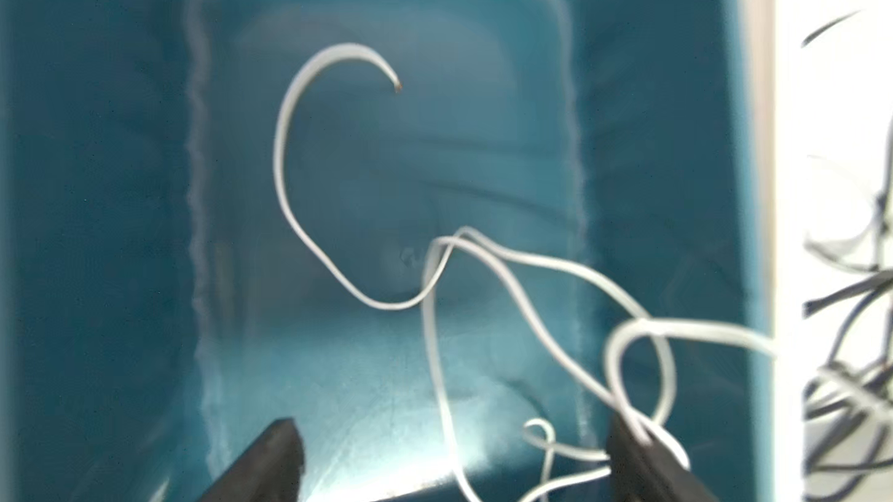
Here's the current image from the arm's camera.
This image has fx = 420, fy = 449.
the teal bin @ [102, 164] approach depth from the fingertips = 3.0 cm
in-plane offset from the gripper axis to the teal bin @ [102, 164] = Left by 7.9 cm, up by 5.3 cm
